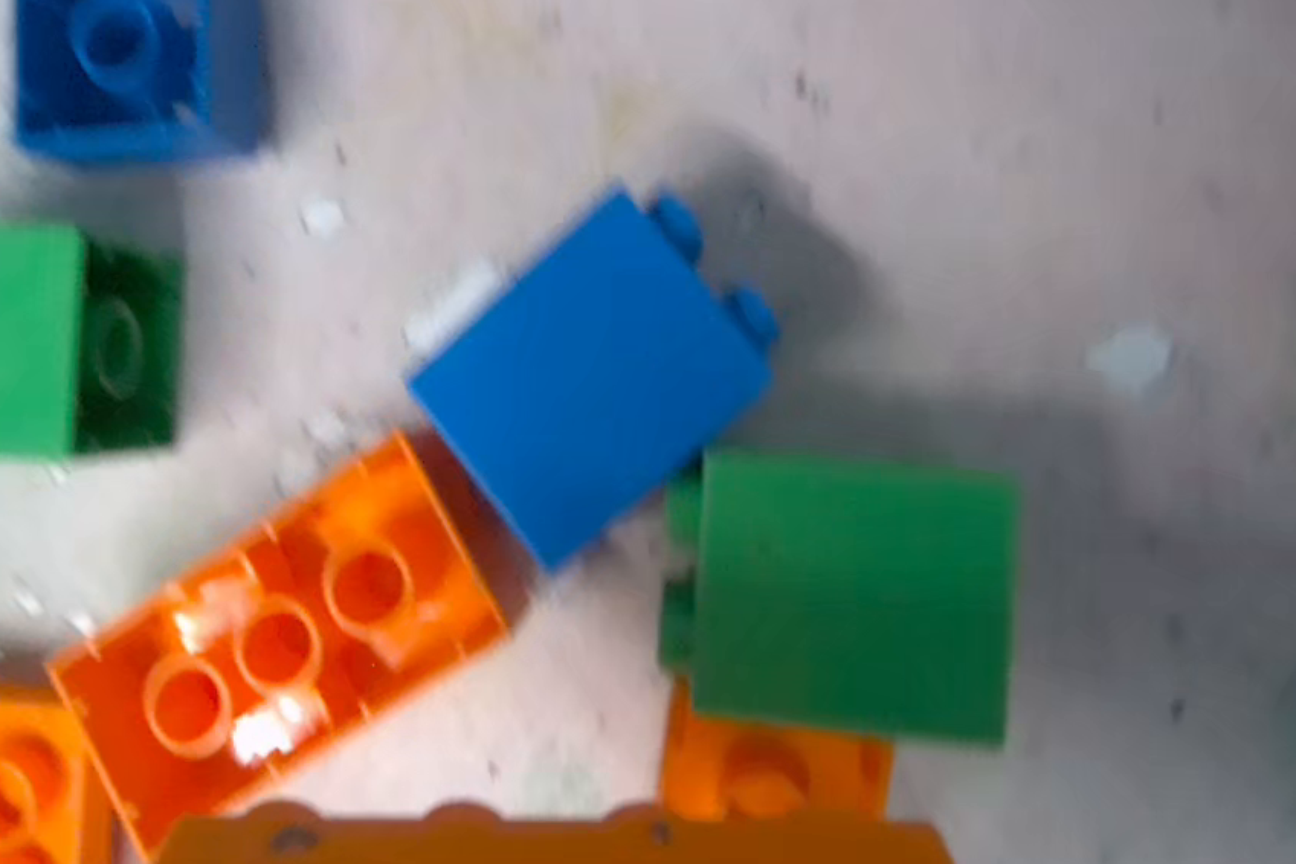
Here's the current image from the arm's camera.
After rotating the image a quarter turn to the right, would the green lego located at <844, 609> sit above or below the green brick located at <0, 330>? Below.
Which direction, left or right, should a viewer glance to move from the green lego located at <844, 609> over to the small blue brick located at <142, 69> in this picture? Left.
